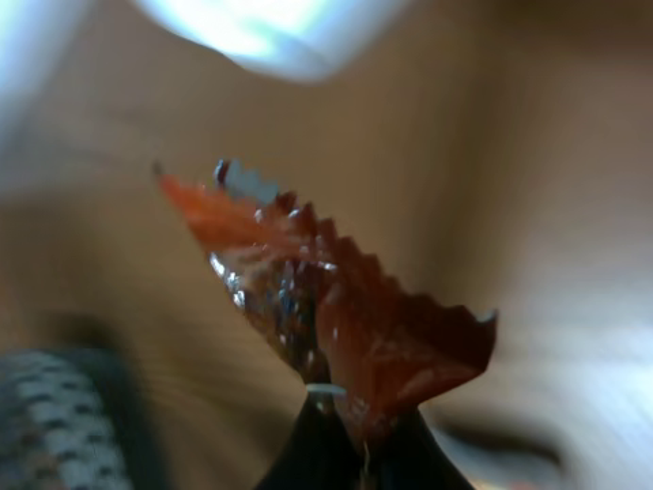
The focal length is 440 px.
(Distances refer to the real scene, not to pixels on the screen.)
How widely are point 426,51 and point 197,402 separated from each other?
0.339 meters

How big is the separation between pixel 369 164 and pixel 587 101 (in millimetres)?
96

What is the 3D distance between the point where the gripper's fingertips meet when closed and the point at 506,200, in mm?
120

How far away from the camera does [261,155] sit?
258 millimetres

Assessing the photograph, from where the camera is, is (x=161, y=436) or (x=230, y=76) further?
(x=161, y=436)

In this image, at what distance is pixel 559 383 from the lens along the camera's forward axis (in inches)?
7.22

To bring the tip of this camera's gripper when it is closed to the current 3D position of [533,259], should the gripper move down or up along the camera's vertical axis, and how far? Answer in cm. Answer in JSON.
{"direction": "up", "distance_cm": 2.9}

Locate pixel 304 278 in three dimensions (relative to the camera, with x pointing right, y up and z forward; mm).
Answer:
(-4, -6, 82)

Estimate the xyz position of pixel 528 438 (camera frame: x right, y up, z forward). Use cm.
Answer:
(9.4, -9.0, 19.9)

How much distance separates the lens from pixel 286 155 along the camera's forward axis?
0.247 meters

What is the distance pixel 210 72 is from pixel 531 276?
0.212m

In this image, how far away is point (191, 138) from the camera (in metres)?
0.295

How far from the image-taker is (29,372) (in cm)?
41.6

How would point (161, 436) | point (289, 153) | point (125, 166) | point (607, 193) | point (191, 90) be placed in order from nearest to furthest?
point (607, 193)
point (289, 153)
point (191, 90)
point (125, 166)
point (161, 436)

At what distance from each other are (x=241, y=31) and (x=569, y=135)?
0.175 meters

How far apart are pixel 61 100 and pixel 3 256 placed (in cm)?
34.6

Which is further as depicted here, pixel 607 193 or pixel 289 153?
pixel 289 153

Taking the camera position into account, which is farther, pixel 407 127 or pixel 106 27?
pixel 106 27

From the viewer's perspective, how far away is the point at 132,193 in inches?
14.23

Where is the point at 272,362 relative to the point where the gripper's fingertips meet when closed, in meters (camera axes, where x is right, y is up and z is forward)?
(-0.041, -0.046, 0.211)

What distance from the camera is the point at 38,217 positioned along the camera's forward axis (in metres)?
0.505

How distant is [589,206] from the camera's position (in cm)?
15.8

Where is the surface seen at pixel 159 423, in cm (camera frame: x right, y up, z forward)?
(-16.7, -18.1, 45.4)

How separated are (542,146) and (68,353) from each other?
47.6 cm

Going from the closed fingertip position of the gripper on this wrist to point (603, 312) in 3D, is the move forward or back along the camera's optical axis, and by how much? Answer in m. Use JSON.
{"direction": "forward", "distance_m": 0.070}

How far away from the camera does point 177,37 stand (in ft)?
0.905

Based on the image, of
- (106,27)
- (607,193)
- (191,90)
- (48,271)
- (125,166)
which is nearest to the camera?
(607,193)
